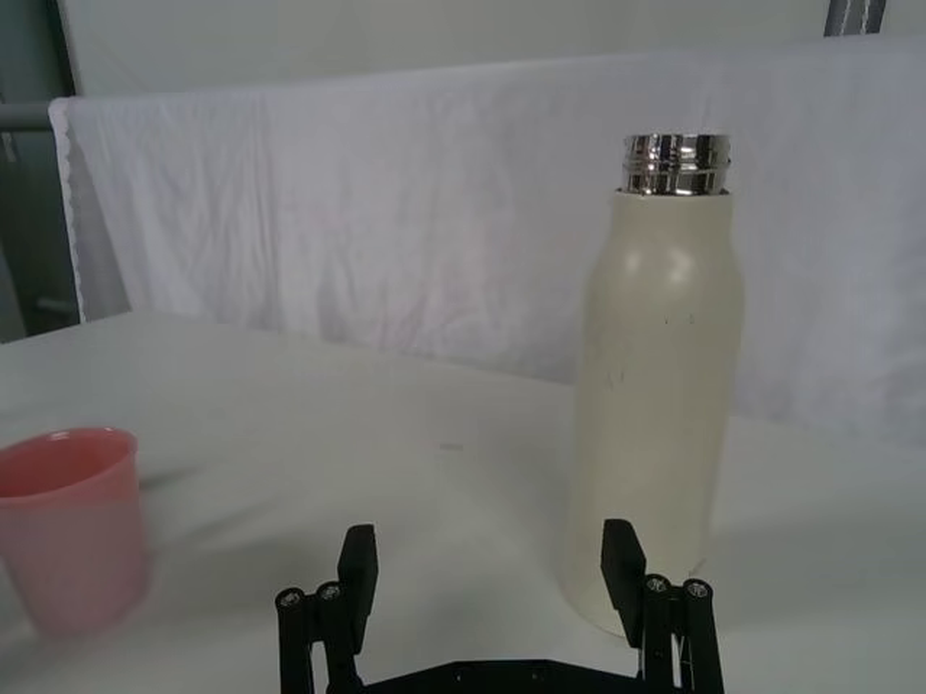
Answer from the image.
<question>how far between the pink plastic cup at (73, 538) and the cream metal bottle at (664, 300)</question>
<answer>0.277 m.</answer>
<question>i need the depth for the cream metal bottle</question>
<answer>0.218 m.</answer>
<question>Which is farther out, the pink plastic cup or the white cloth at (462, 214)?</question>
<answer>The white cloth.</answer>
